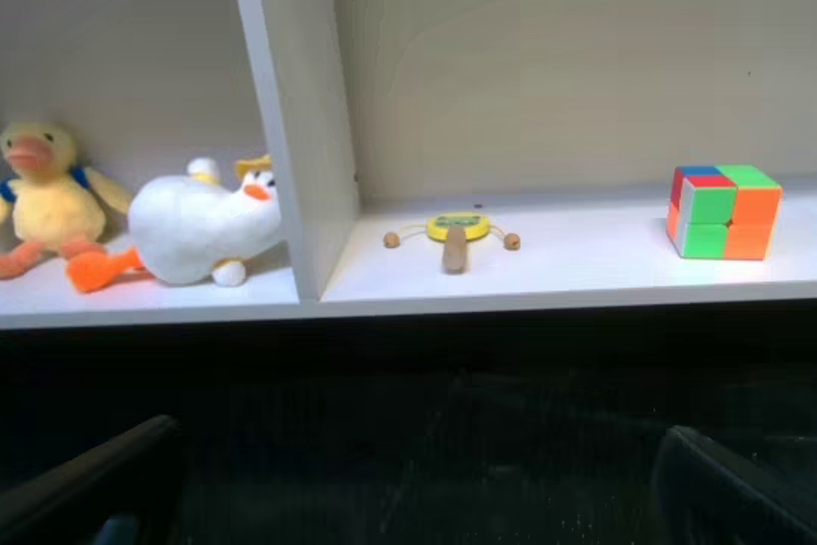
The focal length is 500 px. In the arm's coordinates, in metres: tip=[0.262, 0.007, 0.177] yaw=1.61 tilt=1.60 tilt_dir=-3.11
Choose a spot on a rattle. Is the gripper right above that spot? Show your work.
Rattle: at (454, 239)
Spot straight below the gripper: below the picture
Gap right in the picture ≈ 0.012 m
Gap up in the picture ≈ 0.265 m
Picture right, in the arm's axes = (cos(yaw), sin(yaw)) = (cos(1.61), sin(1.61)) = (-0.039, 0.999)
Picture up, in the arm's axes = (-sin(yaw), cos(yaw)) = (-0.999, -0.039)
Move = gap right × picture right + gap up × picture up = 0.012 × (-0.039, 0.999) + 0.265 × (-0.999, -0.039) = (-0.265, 0.002) m
New position = tip + move = (0.262, 0.007) + (-0.265, 0.002) = (-0.003, 0.009) m
Distance to move = √((-0.265)² + 0.002²) = 0.265 m
Lined up (within 0.02 m)? 0.265 ≥ 0.02, so no
